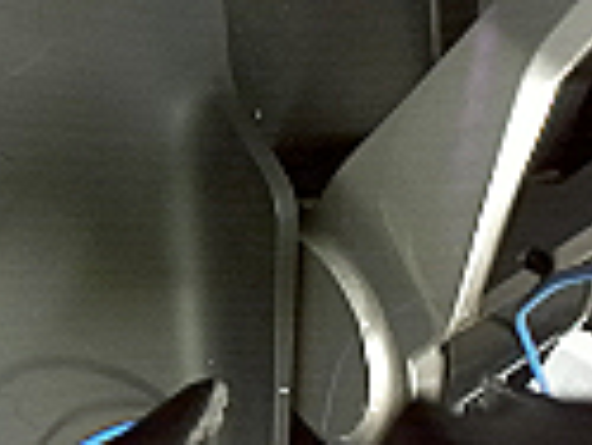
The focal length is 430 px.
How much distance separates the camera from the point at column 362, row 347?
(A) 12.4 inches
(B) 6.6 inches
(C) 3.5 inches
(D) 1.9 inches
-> B
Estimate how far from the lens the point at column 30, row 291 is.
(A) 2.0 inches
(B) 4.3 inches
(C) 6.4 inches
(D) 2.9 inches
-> C
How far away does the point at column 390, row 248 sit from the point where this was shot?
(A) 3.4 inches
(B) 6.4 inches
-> B
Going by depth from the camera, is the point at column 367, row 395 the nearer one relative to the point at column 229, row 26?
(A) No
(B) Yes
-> B
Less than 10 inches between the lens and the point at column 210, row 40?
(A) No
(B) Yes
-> B
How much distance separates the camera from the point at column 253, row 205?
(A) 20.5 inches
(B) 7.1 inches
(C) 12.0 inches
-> B
